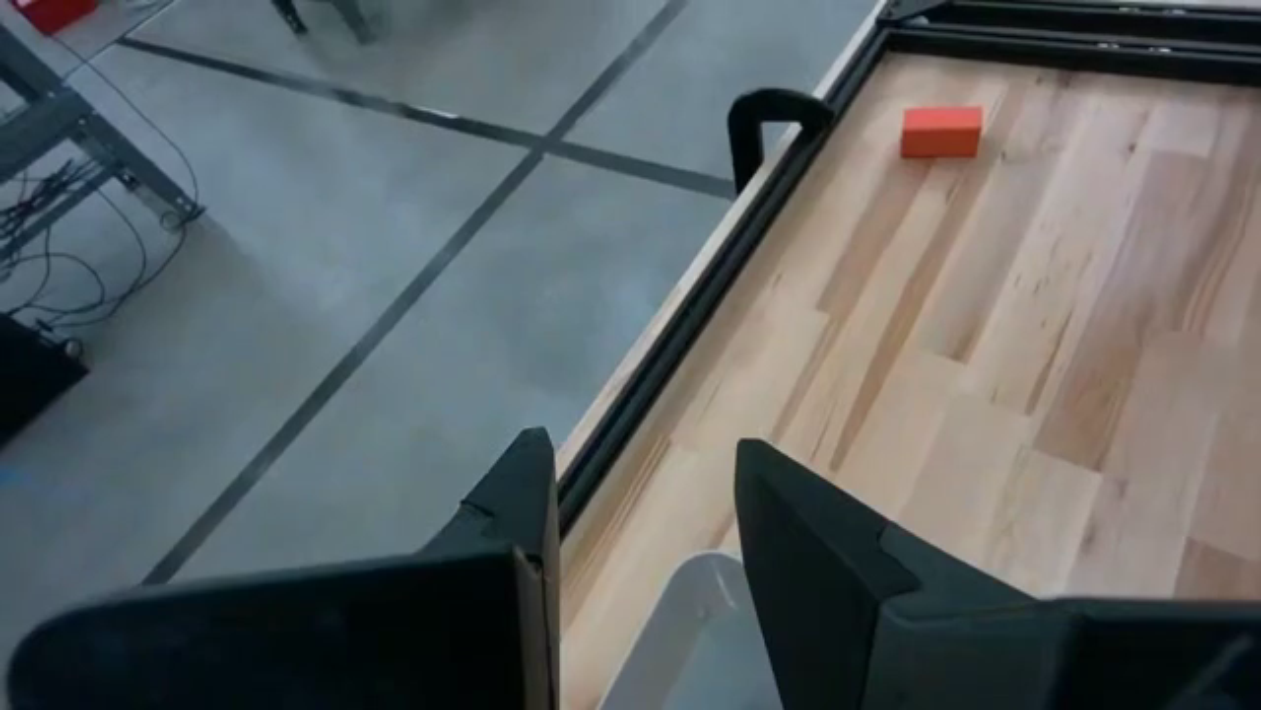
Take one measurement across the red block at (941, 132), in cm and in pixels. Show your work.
Physical size: about 4.0 cm
Opposite edges: (941, 107), (941, 156)
Size in pixels = 156 - 107 = 49 px
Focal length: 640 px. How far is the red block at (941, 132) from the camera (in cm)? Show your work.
Distance = focal length * physical size / size in pixels = 640 * 4.0 / 49 = 52.2 cm
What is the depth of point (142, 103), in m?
3.357
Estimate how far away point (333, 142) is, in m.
2.622
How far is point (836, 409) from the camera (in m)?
0.443
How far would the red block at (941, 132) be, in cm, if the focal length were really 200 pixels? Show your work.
Distance = focal length * physical size / size in pixels = 200 * 4.0 / 49 = 16.3 cm
